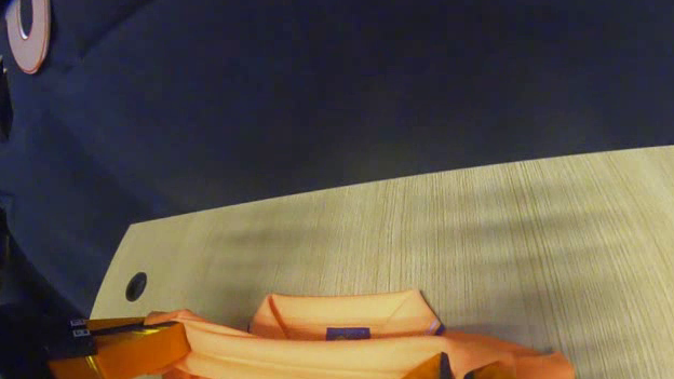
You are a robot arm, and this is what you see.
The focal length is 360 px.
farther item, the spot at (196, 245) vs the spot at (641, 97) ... The spot at (196, 245)
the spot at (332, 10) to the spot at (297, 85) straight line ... 8.4 cm
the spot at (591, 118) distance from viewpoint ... 25.0 cm
